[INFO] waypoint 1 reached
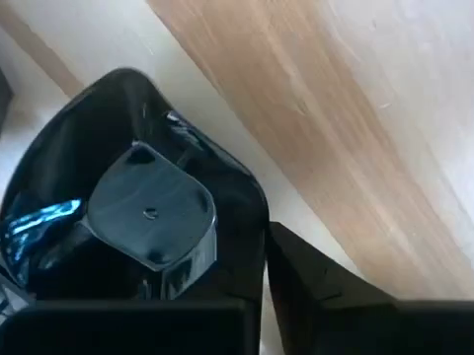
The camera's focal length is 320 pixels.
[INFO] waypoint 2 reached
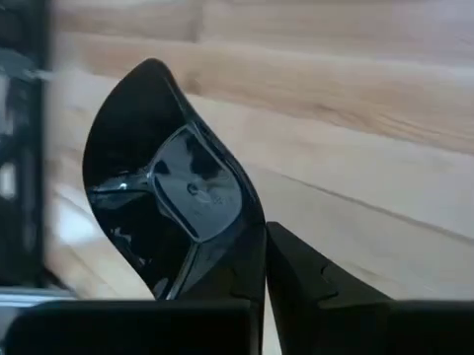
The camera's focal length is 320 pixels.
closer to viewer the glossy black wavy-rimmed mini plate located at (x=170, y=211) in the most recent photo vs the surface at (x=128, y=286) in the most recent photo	the glossy black wavy-rimmed mini plate located at (x=170, y=211) in the most recent photo
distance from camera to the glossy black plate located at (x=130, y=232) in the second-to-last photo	3.8 inches
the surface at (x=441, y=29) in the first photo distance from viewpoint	3.4 inches
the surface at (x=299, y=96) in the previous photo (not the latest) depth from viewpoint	3.9 inches
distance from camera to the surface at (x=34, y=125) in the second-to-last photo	4.8 inches
